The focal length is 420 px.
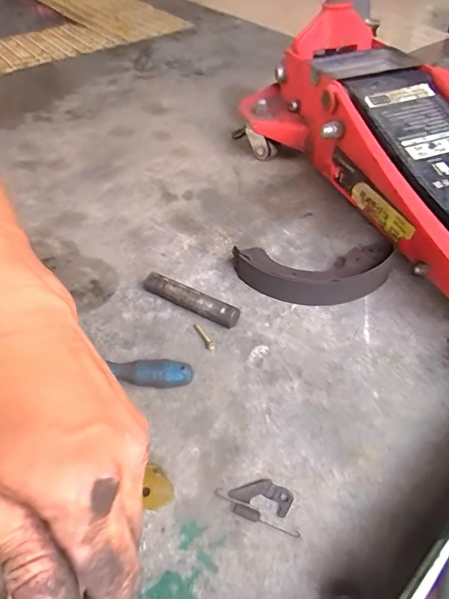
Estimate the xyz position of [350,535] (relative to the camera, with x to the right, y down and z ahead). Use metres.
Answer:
(0.104, 0.193, 0.344)

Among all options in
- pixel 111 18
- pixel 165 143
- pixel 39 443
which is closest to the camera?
pixel 39 443

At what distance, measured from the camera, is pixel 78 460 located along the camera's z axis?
150mm

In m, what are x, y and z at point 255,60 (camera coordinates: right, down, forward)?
(0.083, -0.640, 1.122)

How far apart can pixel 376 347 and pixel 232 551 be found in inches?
10.01

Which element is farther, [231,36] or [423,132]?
[231,36]

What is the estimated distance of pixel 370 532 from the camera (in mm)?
347

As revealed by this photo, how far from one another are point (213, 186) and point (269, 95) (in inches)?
7.98

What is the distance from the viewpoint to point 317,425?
1.330 ft

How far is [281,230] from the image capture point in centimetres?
61.1

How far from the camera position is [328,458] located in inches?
15.12

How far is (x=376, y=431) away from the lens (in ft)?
1.31

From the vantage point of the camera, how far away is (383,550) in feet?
1.11

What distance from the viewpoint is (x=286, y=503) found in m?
0.36

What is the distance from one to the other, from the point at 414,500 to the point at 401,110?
19.26 inches

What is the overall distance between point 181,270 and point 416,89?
418 mm

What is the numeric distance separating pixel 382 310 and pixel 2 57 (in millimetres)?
1202

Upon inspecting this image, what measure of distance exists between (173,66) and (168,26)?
35.1cm

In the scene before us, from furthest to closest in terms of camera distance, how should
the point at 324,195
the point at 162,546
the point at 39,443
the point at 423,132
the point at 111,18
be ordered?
the point at 111,18
the point at 324,195
the point at 423,132
the point at 162,546
the point at 39,443

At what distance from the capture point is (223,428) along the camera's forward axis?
40.9 cm

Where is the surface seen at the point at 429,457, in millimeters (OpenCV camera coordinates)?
(186, 143, 381)

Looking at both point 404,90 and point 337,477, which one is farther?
point 404,90

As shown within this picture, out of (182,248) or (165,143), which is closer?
(182,248)
